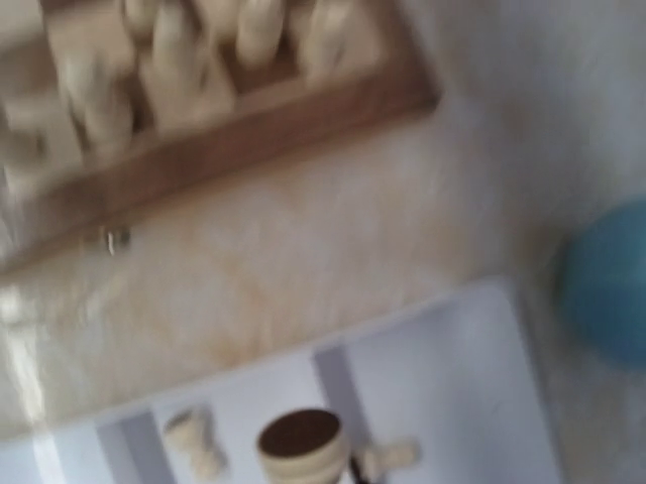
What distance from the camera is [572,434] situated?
0.752 feet

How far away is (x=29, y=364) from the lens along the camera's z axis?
0.194 m

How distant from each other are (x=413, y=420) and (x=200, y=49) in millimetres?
178

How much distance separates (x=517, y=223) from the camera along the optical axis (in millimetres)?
236

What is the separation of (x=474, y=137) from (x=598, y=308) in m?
0.096

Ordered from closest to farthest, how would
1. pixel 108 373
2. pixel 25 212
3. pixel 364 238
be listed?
pixel 25 212 < pixel 108 373 < pixel 364 238

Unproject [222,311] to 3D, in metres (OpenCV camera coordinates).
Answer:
(-0.039, 0.028, 0.210)

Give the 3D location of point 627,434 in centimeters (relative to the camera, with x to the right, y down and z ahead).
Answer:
(16.1, 10.0, 23.4)

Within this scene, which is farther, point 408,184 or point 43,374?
point 408,184

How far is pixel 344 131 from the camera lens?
7.87 inches

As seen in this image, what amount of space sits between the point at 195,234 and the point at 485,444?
0.520 feet

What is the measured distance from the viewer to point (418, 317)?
0.222m

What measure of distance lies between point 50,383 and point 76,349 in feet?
0.060

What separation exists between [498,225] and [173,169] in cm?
14.7

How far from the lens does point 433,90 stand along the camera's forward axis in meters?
0.208

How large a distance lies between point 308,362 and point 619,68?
0.234 metres

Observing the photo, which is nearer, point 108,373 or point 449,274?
point 108,373

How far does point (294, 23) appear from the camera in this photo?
0.201m

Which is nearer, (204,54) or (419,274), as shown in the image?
(204,54)

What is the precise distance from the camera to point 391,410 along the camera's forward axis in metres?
0.214

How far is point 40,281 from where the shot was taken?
19.8 centimetres

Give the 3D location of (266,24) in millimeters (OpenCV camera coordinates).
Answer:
(-19, -82, 184)

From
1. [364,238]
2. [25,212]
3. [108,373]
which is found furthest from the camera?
[364,238]
